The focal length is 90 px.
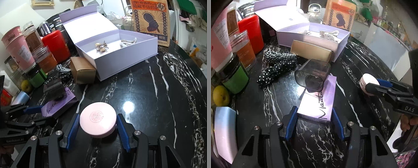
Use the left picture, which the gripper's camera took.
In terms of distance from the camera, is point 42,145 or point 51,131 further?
point 51,131

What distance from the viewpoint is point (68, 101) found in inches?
6.58

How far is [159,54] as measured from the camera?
25.0 cm

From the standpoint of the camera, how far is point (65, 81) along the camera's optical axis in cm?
25.4

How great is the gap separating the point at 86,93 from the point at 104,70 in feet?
0.22

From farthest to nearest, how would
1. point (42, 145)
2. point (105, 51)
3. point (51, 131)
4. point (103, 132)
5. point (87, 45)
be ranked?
point (87, 45)
point (105, 51)
point (51, 131)
point (103, 132)
point (42, 145)

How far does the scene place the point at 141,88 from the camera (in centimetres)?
16.9

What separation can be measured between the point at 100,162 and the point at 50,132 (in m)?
0.12

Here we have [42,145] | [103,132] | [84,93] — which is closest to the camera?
[42,145]

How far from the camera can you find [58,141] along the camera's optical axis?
0.06m

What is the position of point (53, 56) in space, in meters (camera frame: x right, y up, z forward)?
(-0.212, 0.125, 0.328)

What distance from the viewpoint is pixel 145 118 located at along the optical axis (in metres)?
0.12

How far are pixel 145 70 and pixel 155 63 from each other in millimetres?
53

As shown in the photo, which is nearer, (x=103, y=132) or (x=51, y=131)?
(x=103, y=132)

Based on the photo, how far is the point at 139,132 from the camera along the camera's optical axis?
0.243 feet

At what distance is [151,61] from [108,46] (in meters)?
0.20

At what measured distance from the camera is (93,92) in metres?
0.19

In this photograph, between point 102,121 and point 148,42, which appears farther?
point 148,42

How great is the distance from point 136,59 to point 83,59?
5.81 inches

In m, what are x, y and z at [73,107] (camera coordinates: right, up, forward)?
(-0.064, -0.048, 0.177)

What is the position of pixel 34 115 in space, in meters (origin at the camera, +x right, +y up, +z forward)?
(-0.193, -0.083, 0.184)

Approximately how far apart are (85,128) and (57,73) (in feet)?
0.95

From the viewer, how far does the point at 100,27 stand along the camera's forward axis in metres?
0.37
